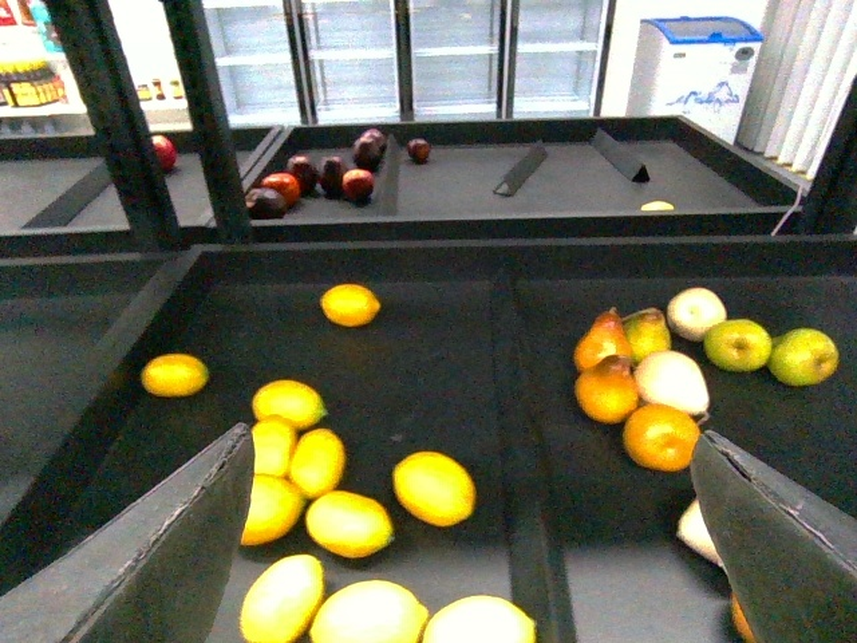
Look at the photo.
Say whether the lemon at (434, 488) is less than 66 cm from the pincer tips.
Yes.
